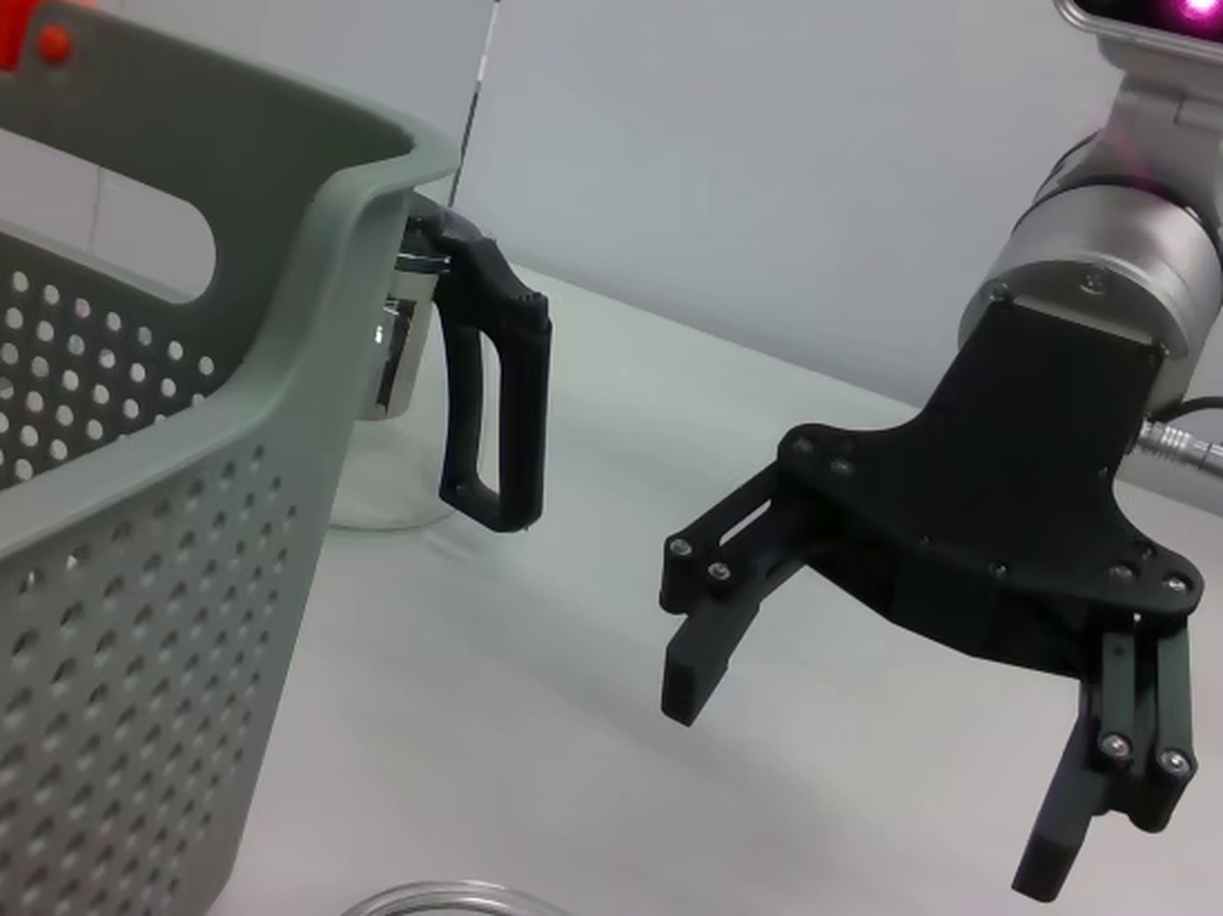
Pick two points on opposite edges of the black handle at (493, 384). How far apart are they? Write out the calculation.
Real span ≈ 11.2 cm
Endpoints: (480, 233), (507, 531)
Span in pixels = sqrt((507 - 480)^2 + (531 - 233)^2) = 299 px
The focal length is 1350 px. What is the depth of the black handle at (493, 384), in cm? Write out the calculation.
Depth = focal length * real span / span in pixels = 1350 * 11.2 / 299 = 50.6 cm
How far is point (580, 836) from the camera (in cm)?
39.4
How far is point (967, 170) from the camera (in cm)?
83.1
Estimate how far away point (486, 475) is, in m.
0.569
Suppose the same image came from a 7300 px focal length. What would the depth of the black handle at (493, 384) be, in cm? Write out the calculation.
Depth = focal length * real span / span in pixels = 7300 * 11.2 / 299 = 273.4 cm
